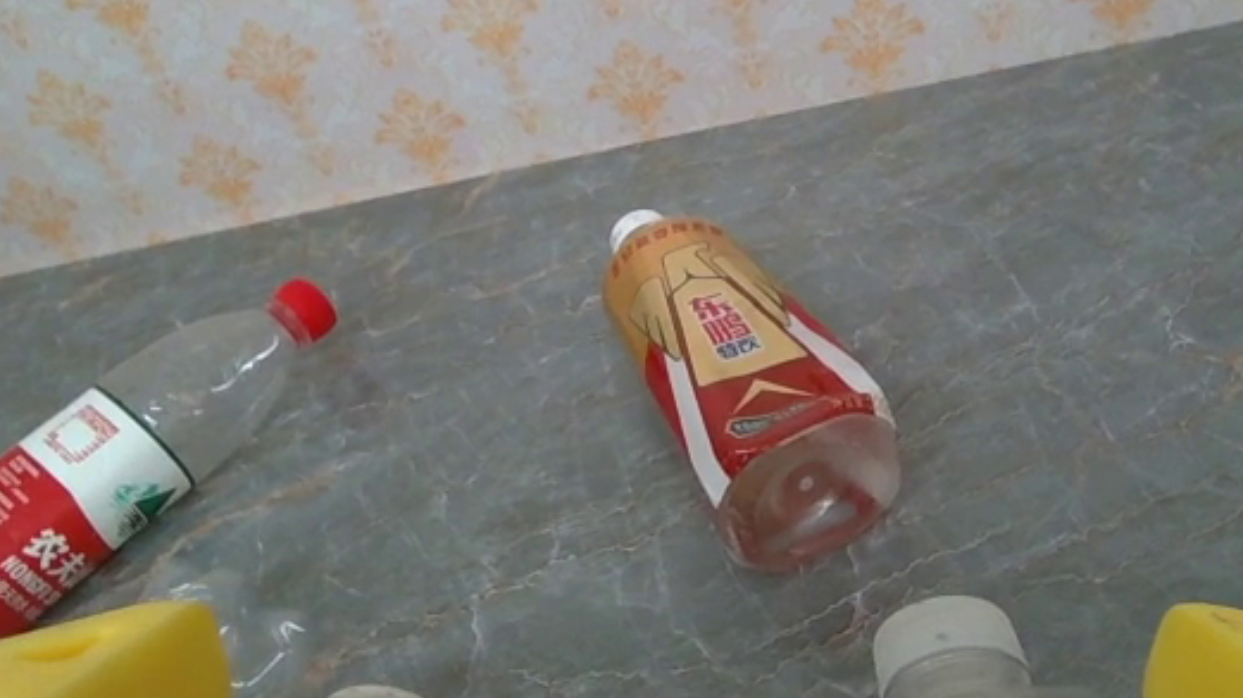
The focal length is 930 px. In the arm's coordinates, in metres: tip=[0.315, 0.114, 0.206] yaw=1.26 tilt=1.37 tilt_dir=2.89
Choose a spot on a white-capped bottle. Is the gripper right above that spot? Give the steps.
White-capped bottle: at (948, 651)
Spot straight below the gripper: below the image
Offset right in the image ≈ 0.031 m
Offset up in the image ≈ 0.083 m
Image right, in the arm's axes = (cos(yaw), sin(yaw)) = (cos(1.26), sin(1.26)) = (0.306, 0.952)
Image up, in the arm's axes = (-sin(yaw), cos(yaw)) = (-0.952, 0.306)
Move = offset right × image right + offset up × image up = 0.031 × (0.306, 0.952) + 0.083 × (-0.952, 0.306) = (-0.070, 0.055) m
New position = tip + move = (0.315, 0.114) + (-0.070, 0.055) = (0.245, 0.169) m
Distance to move = √((-0.070)² + 0.055²) = 0.089 m
Lined up (within 0.02 m)? 0.089 ≥ 0.02, so no
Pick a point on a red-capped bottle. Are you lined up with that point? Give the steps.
Red-capped bottle: at (79, 460)
Spot straight below the gripper: below the image
Offset right in the image ≈ -0.289 m
Offset up in the image ≈ 0.203 m
Image right, in the arm's axes = (cos(yaw), sin(yaw)) = (cos(1.26), sin(1.26)) = (0.306, 0.952)
Image up, in the arm's axes = (-sin(yaw), cos(yaw)) = (-0.952, 0.306)
Move = offset right × image right + offset up × image up = -0.289 × (0.306, 0.952) + 0.203 × (-0.952, 0.306) = (-0.282, -0.213) m
New position = tip + move = (0.315, 0.114) + (-0.282, -0.213) = (0.033, -0.099) m
Distance to move = √((-0.282)² + (-0.213)²) = 0.353 m
Lined up (within 0.02 m)? 0.353 ≥ 0.02, so no
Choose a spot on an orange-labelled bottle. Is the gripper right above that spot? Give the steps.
Orange-labelled bottle: at (746, 389)
Spot straight below the gripper: below the image
Offset right in the image ≈ -0.014 m
Offset up in the image ≈ 0.173 m
Image right, in the arm's axes = (cos(yaw), sin(yaw)) = (cos(1.26), sin(1.26)) = (0.306, 0.952)
Image up, in the arm's axes = (-sin(yaw), cos(yaw)) = (-0.952, 0.306)
Move = offset right × image right + offset up × image up = -0.014 × (0.306, 0.952) + 0.173 × (-0.952, 0.306) = (-0.169, 0.040) m
New position = tip + move = (0.315, 0.114) + (-0.169, 0.040) = (0.146, 0.154) m
Distance to move = √((-0.169)² + 0.040²) = 0.174 m
Lined up (within 0.02 m)? 0.174 ≥ 0.02, so no
